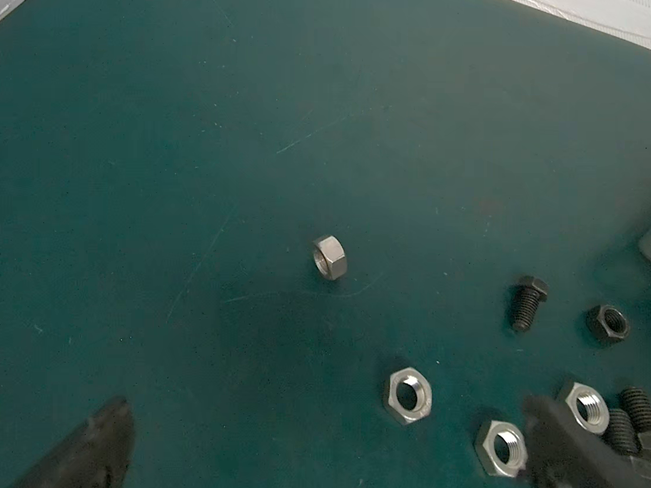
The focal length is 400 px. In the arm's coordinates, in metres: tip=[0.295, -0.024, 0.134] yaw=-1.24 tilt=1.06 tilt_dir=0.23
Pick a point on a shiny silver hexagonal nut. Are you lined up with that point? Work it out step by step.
Shiny silver hexagonal nut: pixel (587, 408)
Going straight down, the gripper lands at: (281, 457)
Gap right in the image ≈ 0.173 m
Gap up in the image ≈ 0.020 m
Image right, in the arm's axes = (cos(yaw), sin(yaw)) = (cos(-1.24), sin(-1.24)) = (0.325, -0.946)
Image up, in the arm's axes = (-sin(yaw), cos(yaw)) = (0.946, 0.325)
Move = gap right × image right + gap up × image up = 0.173 × (0.325, -0.946) + 0.020 × (0.946, 0.325) = (0.075, -0.157) m
New position = tip + move = (0.295, -0.024) + (0.075, -0.157) = (0.370, -0.181) m
Distance to move = √(0.075² + (-0.157)²) = 0.174 m
Lined up (within 0.02 m)? 0.174 ≥ 0.02, so no
